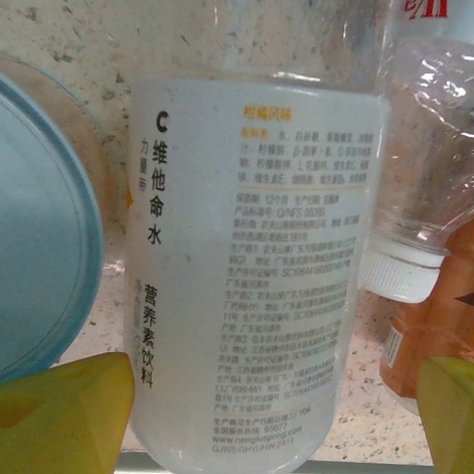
<question>Gripper pointing at the white label at column 252, row 176 with under 2.2 cm of offset from its axis?
A: Yes
B: No</question>
<answer>B</answer>
<question>how far ahead of the gripper tips is the white label at column 252, row 176 along its axis
(Unit: centimetres)</question>
<answer>0.5 cm</answer>
